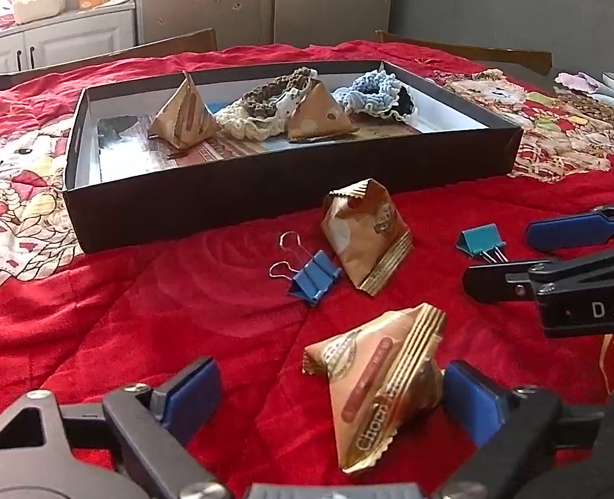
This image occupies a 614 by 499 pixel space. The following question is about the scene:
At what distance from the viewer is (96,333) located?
18.3cm

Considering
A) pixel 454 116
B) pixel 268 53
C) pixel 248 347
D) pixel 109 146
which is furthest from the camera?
pixel 268 53

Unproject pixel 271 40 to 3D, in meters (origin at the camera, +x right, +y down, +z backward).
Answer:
(-0.130, -0.723, -1.434)

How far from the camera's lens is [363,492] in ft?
0.196

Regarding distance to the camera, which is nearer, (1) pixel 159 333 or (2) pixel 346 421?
(2) pixel 346 421

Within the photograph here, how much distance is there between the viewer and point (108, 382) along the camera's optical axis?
161 mm

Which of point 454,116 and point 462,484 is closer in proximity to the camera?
point 462,484

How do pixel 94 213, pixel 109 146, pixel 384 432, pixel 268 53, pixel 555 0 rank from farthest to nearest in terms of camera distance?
1. pixel 555 0
2. pixel 268 53
3. pixel 109 146
4. pixel 94 213
5. pixel 384 432

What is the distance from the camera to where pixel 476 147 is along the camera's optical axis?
29.8cm

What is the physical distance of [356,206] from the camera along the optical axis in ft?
0.703

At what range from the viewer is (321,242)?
24.6 cm

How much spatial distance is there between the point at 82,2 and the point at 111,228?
1.838 m

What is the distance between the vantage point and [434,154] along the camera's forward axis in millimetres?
288

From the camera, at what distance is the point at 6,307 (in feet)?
0.620

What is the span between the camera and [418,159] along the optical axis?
0.931ft

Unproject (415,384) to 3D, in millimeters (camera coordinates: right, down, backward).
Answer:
(32, 40, -126)

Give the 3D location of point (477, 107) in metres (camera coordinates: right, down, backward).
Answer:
(0.146, -0.124, -0.355)

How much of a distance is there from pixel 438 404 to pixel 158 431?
0.099 metres

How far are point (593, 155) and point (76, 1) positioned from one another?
1972 mm

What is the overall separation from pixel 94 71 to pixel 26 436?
600 millimetres

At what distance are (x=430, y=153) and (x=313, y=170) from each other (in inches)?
3.34

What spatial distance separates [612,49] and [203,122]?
3.408ft
